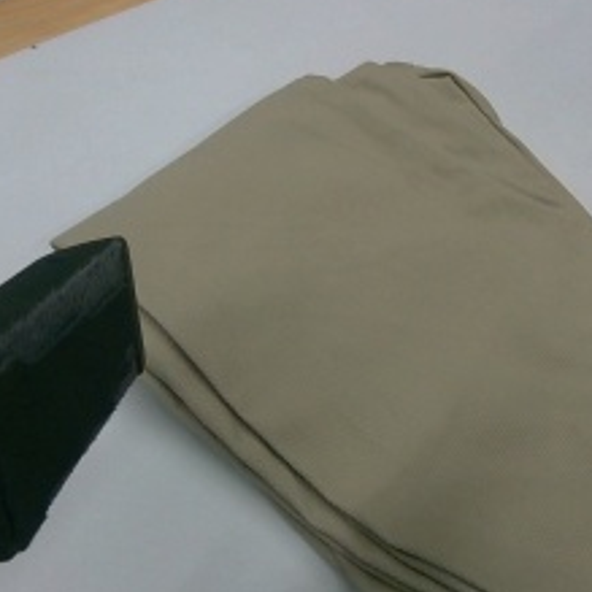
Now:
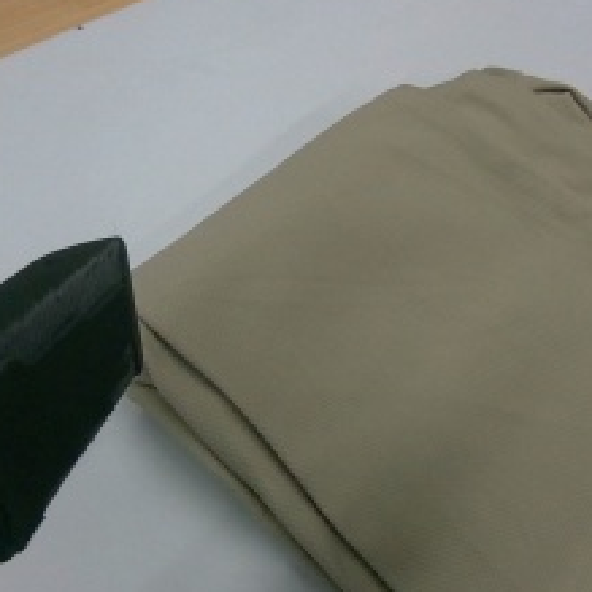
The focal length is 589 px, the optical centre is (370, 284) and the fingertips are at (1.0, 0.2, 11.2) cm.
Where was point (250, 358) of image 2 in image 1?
[172, 284]
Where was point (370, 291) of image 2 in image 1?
[275, 234]
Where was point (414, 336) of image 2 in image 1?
[312, 268]
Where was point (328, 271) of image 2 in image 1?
[240, 219]
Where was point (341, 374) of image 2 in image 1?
[249, 297]
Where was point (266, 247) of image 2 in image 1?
[188, 201]
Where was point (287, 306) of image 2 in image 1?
[205, 246]
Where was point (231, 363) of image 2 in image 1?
[156, 288]
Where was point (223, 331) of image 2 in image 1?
[149, 263]
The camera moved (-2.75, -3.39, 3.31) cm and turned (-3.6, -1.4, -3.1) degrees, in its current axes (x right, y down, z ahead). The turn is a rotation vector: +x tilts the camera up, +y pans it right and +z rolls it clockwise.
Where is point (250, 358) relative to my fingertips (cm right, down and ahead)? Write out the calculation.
Match in image 1: (172, 284)
Lens distortion: small
With the camera's turn undone = (172, 284) rotated by (3.6, 1.4, 3.1) degrees = (189, 237)
Parallax in y = 237 - 358 = -121 px
Pixels from centre = 237 - 284 = -47 px
Depth = (focal length · move down - pixels from centre · move ahead) / parallax = (589 · (-3.39) - (-47) · 3.31) / (-121) = (-1996.71 - (-155.57)) / (-121) = -1841.14 / (-121) = 15.2 cm
Right of the camera = (x - centre x) · depth / focal length = (250 - 370) · 15.2 / 589 = -3.1 cm
Down from the camera = (y - centre y) · depth / focal length = (358 - 284) · 15.2 / 589 = 1.9 cm
Offset = (right, down, depth) - fingertips = (-3.1, 1.9, 15.2) - (1.0, 0.2, 11.2) = (-4.1, 1.7, 4.0) cm
If I closed now, would that point be between the fingertips? no
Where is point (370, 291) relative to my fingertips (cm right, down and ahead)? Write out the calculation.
Match in image 1: (275, 234)
Lens distortion: small
With the camera's turn undone = (275, 234) rotated by (3.6, 1.4, 3.1) degrees = (293, 192)
Parallax in y = 192 - 291 = -99 px
Pixels from centre = 192 - 284 = -92 px
Depth = (focal length · move down - pixels from centre · move ahead) / parallax = (589 · (-3.39) - (-92) · 3.31) / (-99) = (-1996.71 - (-304.52)) / (-99) = -1692.19 / (-99) = 17.1 cm
Right of the camera = (x - centre x) · depth / focal length = (370 - 370) · 17.1 / 589 = 0.0 cm
Down from the camera = (y - centre y) · depth / focal length = (291 - 284) · 17.1 / 589 = 0.2 cm
Offset = (right, down, depth) - fingertips = (0.0, 0.2, 17.1) - (1.0, 0.2, 11.2) = (-1.0, 0.0, 5.9) cm
If I closed now, would that point be between the fingertips? no
